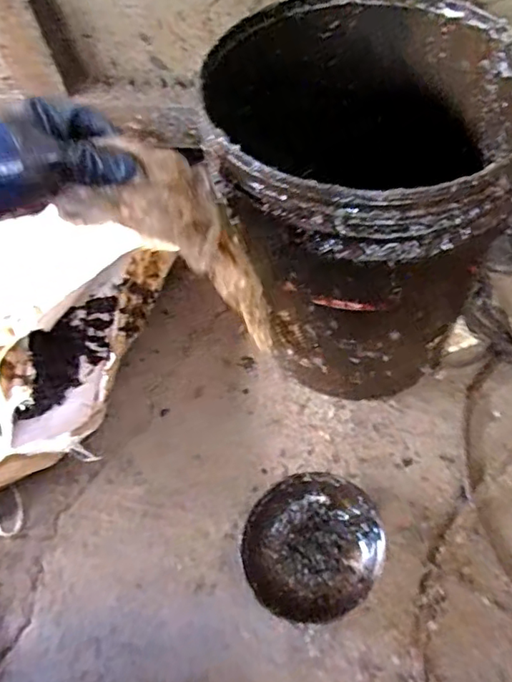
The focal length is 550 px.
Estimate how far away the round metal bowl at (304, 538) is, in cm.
58.3
